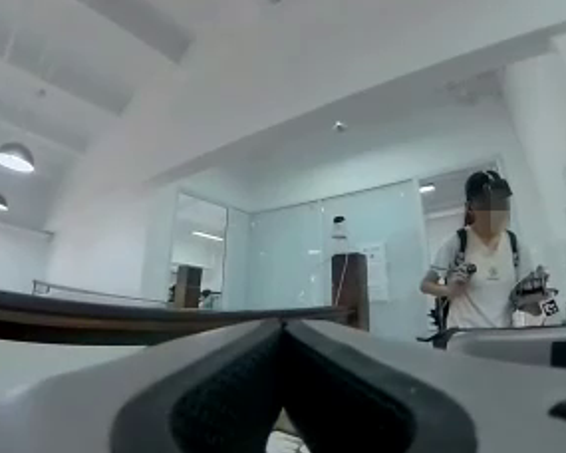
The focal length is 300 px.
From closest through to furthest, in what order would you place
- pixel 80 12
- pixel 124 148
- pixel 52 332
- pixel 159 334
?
pixel 52 332, pixel 159 334, pixel 80 12, pixel 124 148

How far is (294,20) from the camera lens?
2.163 metres

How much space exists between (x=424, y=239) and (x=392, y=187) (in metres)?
0.777

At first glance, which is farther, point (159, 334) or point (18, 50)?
point (18, 50)

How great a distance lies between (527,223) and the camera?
259.6cm

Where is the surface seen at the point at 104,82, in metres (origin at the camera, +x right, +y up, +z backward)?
(-2.670, 2.056, -3.701)

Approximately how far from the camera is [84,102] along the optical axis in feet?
12.642

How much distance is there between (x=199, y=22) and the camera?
2.883m

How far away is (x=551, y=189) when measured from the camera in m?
2.084

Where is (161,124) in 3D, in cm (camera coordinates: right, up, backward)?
(-142.7, 116.9, -321.0)

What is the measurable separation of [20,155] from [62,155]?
2644mm

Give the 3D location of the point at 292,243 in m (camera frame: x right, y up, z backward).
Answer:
(0.139, -0.242, -4.236)

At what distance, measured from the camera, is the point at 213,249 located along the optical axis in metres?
4.498

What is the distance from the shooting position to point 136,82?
3765 mm

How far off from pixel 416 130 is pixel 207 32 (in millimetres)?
2904

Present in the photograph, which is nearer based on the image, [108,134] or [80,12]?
[80,12]

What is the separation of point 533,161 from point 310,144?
2.994m

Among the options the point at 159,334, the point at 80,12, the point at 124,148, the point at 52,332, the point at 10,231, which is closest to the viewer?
the point at 52,332

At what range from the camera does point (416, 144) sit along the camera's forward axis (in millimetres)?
3529

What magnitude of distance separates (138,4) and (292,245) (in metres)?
3.616

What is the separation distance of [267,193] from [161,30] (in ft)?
9.265

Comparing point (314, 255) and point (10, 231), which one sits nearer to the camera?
point (314, 255)

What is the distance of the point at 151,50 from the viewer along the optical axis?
3.196m
